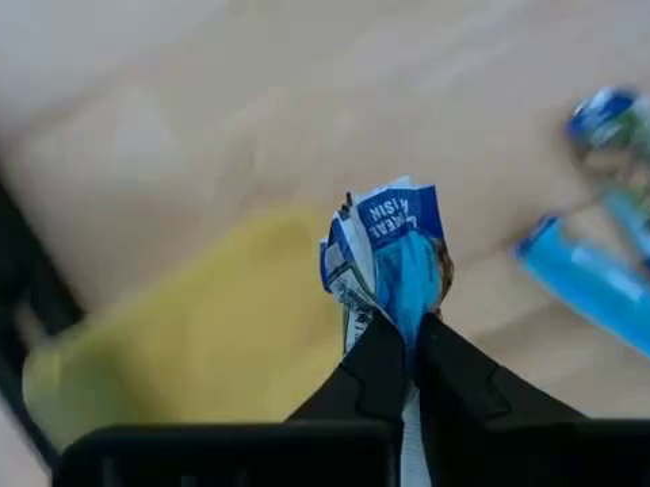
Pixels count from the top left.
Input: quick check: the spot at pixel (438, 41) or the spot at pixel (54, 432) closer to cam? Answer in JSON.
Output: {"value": "spot at pixel (438, 41)"}
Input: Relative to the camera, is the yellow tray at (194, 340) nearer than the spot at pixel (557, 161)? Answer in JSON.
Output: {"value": false}
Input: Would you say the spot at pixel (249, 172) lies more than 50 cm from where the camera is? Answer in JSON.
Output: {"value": false}
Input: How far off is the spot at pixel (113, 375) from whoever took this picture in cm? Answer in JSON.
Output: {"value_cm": 32.2}
